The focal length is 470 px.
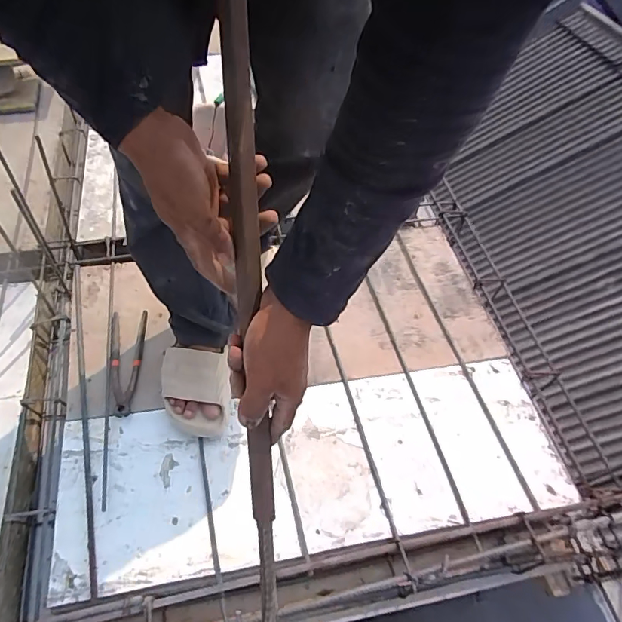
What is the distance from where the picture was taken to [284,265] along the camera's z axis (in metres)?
0.393

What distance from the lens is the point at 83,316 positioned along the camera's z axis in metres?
0.909

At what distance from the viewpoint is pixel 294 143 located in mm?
547

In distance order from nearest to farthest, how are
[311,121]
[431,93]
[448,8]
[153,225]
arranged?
[448,8] < [431,93] < [311,121] < [153,225]

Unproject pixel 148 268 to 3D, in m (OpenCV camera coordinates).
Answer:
(-0.253, -0.065, 0.693)

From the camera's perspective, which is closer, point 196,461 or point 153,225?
point 153,225

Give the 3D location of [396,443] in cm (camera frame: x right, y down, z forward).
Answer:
(14.5, 23.2, 87.7)

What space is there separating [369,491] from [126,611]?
411 millimetres

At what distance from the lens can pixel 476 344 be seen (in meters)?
1.008

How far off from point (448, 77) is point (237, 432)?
0.692m

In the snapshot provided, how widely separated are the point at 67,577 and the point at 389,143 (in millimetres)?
755

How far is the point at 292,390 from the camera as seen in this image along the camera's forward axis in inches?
17.16

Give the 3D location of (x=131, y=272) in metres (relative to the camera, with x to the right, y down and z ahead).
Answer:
(-0.403, -0.086, 0.998)

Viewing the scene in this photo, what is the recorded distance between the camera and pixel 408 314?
3.377 ft

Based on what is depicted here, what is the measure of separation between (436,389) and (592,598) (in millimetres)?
413

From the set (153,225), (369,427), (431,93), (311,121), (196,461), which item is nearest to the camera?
(431,93)

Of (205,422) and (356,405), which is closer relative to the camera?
(205,422)

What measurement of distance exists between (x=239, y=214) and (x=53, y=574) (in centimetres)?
64.4

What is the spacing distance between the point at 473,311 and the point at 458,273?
0.101 m

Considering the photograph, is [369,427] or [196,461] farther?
[369,427]

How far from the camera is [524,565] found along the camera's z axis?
859mm

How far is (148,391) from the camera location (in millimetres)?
848

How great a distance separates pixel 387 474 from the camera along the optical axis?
846 millimetres
